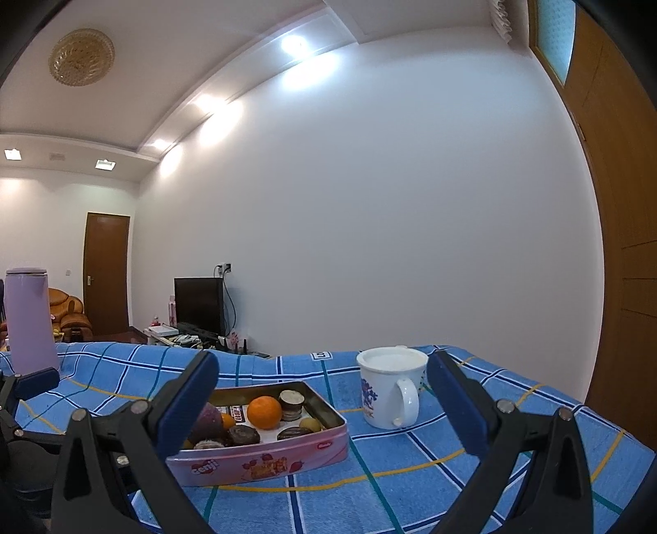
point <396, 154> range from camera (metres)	1.2
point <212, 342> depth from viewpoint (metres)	1.7
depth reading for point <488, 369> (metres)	0.3
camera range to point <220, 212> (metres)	2.0
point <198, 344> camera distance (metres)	1.7
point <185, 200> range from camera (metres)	2.4
